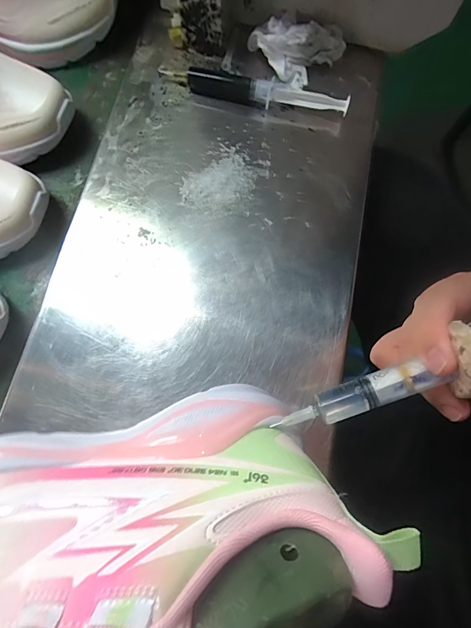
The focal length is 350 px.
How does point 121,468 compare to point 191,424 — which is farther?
point 191,424

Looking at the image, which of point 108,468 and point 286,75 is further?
point 286,75

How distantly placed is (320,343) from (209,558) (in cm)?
17.3

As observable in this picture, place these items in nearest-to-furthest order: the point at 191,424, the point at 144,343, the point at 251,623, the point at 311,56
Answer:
1. the point at 251,623
2. the point at 191,424
3. the point at 144,343
4. the point at 311,56

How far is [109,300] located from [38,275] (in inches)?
3.41

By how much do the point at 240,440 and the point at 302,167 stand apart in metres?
0.237

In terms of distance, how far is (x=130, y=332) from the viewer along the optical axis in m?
0.262

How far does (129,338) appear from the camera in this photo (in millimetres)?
262

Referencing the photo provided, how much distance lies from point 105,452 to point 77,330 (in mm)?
124

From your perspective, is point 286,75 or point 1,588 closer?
point 1,588

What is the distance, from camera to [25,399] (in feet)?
0.811

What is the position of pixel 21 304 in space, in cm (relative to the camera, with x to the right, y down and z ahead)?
(-18.3, -0.8, 29.6)

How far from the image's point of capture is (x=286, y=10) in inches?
12.42

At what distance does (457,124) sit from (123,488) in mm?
1193

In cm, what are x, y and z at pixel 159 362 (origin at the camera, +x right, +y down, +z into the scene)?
(-5.7, 3.6, 25.8)

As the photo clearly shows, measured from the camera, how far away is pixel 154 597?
115mm

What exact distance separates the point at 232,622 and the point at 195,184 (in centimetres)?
27.9

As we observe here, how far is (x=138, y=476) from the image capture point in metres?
0.155

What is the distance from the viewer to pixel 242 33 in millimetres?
333

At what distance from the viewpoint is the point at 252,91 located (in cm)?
30.4

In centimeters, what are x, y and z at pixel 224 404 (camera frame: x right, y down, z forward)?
(-0.6, 5.0, 19.0)

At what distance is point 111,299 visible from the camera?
10.59 inches

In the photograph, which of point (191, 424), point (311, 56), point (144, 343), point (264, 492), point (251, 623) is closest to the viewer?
point (251, 623)
